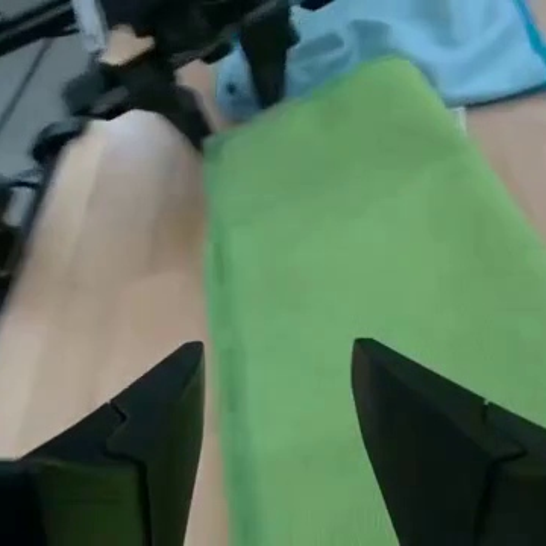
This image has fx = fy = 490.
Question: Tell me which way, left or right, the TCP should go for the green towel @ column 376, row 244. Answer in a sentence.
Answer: Relative to the gripper, the green towel @ column 376, row 244 is on the right.

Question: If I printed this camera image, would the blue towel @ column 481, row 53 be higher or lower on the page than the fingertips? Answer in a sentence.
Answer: The blue towel @ column 481, row 53 is higher in the camera image.

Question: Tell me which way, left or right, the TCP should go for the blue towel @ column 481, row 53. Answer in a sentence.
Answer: Relative to the gripper, the blue towel @ column 481, row 53 is on the right.

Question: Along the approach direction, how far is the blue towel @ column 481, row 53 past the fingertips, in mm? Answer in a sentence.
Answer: Projected onto the approach axis, the distance from the fingertips to the blue towel @ column 481, row 53 comes to 210 mm.

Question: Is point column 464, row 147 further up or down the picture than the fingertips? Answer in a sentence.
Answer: In the picture, point column 464, row 147 appears further up.

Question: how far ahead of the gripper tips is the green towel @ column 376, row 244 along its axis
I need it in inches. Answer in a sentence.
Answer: Along the tool axis, the green towel @ column 376, row 244 sits beyond the tool tip by 5.4 in.

